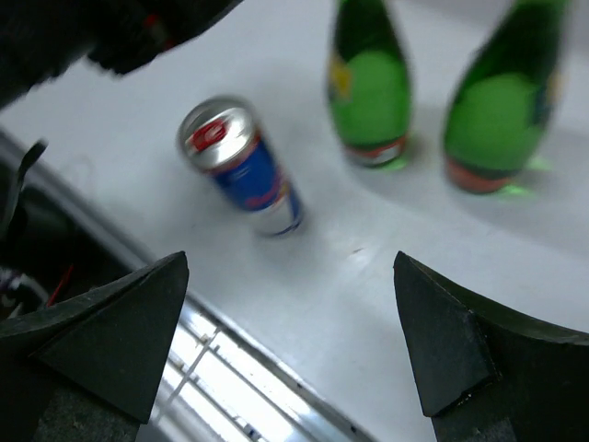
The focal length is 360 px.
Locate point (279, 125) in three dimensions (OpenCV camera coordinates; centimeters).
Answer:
(-2.4, -9.8, 37.9)

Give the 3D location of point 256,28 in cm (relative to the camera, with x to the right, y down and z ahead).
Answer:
(-5.7, -23.7, 44.6)

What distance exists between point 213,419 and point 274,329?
84 millimetres

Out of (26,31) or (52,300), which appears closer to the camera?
(26,31)

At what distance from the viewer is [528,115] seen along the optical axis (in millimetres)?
209

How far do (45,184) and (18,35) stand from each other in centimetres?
31.0

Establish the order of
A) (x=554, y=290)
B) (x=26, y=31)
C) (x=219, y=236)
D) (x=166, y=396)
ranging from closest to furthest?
(x=26, y=31)
(x=554, y=290)
(x=166, y=396)
(x=219, y=236)

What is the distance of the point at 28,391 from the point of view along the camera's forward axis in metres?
0.066

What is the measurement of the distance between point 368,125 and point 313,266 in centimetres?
12.5

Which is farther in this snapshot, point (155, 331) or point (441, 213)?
point (441, 213)

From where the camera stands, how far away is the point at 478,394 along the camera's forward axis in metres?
0.077

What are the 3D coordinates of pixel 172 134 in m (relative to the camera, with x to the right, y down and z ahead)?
(-0.148, -0.096, 0.412)

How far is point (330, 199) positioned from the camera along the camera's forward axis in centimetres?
33.3

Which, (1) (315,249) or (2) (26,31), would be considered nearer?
(2) (26,31)

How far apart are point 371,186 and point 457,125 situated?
0.101 metres

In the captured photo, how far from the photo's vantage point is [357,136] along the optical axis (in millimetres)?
286

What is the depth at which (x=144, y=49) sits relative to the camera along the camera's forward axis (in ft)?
0.715

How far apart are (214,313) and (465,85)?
261mm

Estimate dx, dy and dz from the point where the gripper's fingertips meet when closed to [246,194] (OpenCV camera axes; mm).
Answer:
(-32, -35, 95)

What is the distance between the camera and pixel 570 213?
0.915 feet

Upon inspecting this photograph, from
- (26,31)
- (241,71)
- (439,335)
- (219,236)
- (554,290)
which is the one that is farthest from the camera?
(241,71)

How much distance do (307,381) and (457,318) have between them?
220 millimetres

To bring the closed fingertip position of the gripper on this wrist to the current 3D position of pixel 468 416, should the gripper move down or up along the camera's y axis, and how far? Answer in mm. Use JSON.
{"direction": "down", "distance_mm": 27}

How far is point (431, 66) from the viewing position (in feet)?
1.184

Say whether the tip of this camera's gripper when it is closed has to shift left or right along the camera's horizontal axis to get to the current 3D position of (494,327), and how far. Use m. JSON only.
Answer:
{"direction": "right", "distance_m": 0.045}

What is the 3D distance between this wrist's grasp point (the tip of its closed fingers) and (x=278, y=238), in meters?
0.183

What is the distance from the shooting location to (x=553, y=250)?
0.892 feet
